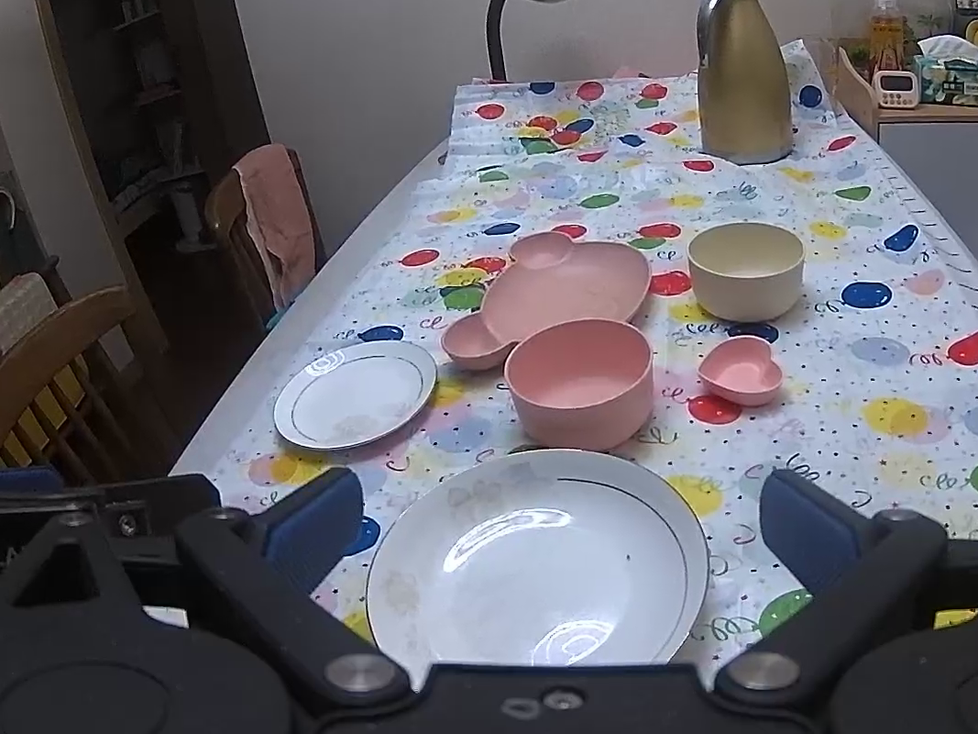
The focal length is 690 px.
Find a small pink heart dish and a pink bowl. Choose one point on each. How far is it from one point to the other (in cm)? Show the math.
Small pink heart dish: pixel (740, 372), depth ≈ 54.7 cm
Pink bowl: pixel (581, 385), depth ≈ 55.1 cm
Difference across the image ≈ 13.1 cm
Depth difference = 55.1 - 54.7 = 0.4 cm
Total distance = sqrt(difference across the image^2 + depth difference^2) = sqrt(13.1^2 + 0.4^2) = 13.1 cm
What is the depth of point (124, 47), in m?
2.846
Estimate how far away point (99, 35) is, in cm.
266.5
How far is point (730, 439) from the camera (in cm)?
48.7
